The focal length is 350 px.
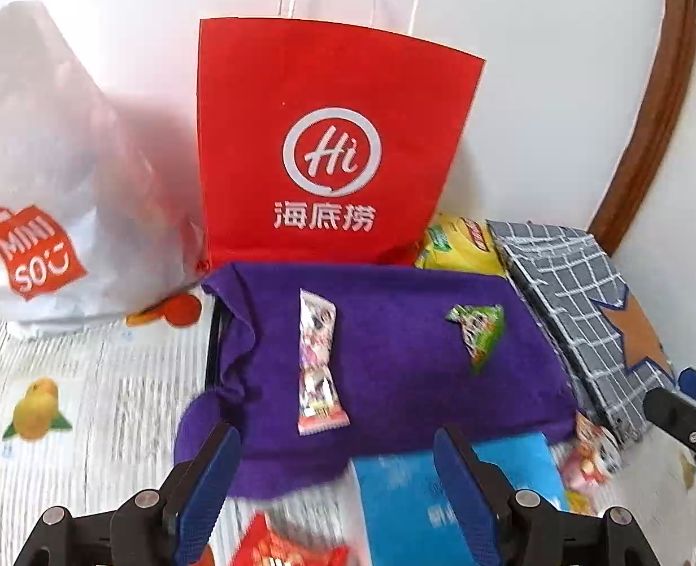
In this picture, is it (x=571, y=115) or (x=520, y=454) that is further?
(x=571, y=115)

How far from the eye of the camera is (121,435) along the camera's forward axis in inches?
8.37

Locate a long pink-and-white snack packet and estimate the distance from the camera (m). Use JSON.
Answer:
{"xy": [319, 366], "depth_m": 0.267}

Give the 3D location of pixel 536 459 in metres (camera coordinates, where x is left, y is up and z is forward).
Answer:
(-0.137, -0.119, 0.196)

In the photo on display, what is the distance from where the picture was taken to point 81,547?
0.044 meters

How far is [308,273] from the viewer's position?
0.353 metres

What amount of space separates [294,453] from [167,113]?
358 mm

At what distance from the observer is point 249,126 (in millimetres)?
253

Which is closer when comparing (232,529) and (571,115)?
(232,529)

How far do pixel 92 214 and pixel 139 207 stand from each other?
0.166ft

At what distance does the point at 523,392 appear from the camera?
310 mm

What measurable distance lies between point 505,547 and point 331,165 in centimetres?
29.3

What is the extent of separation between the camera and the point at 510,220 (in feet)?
1.765

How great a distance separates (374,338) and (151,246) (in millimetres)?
231

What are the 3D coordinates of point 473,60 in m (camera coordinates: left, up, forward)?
(-0.105, 0.192, 0.236)

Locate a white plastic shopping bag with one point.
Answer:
(38, 173)

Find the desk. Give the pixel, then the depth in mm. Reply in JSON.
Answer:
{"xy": [117, 377], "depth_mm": 251}

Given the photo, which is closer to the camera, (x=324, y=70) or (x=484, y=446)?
(x=484, y=446)

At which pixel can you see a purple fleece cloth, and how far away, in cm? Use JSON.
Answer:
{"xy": [400, 354], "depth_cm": 32.5}

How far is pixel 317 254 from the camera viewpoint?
35.6 cm

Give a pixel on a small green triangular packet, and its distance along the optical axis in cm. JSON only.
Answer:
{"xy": [479, 332], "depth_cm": 31.9}

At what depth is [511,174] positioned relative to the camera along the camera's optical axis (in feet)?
1.565
